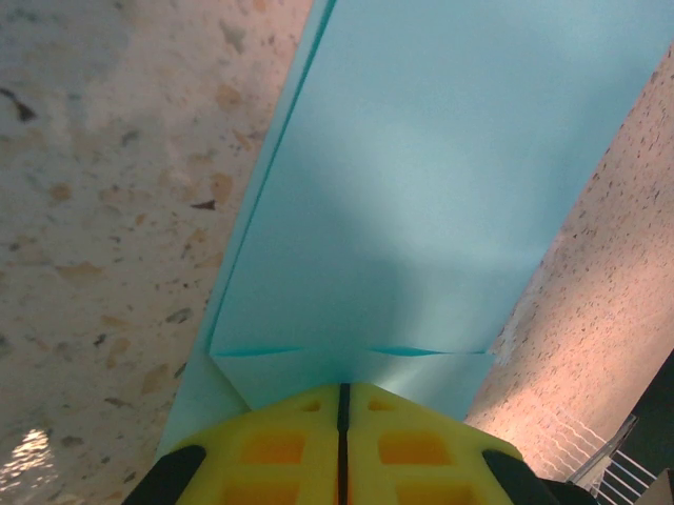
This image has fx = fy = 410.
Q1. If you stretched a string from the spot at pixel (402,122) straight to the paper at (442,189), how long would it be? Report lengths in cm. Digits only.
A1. 2.1

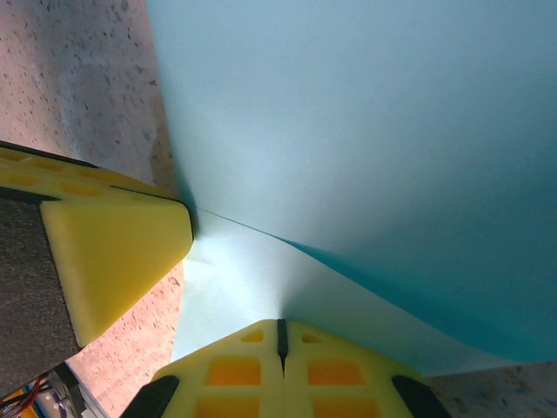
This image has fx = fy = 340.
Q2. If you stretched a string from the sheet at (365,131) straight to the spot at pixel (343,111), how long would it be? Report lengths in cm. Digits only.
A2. 0.6

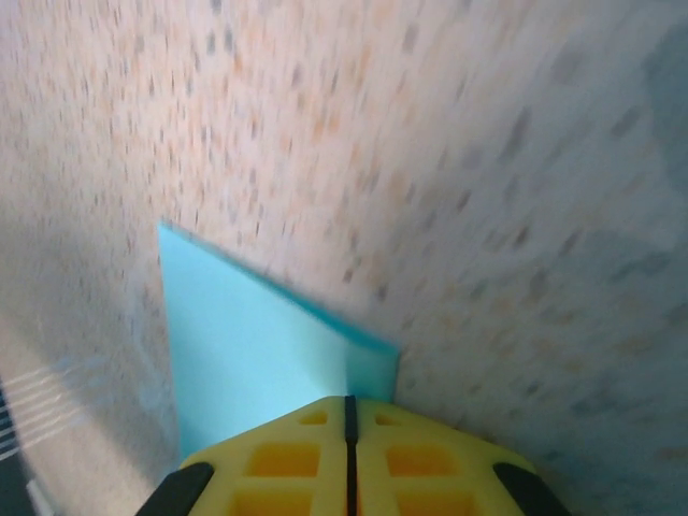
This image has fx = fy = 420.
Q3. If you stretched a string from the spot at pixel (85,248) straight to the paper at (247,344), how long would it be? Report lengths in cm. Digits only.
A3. 12.2

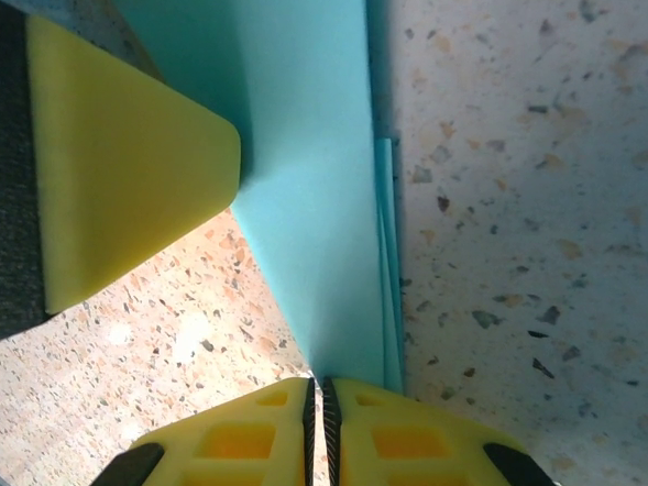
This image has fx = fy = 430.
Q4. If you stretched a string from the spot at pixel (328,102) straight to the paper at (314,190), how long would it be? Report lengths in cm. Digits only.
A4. 1.5

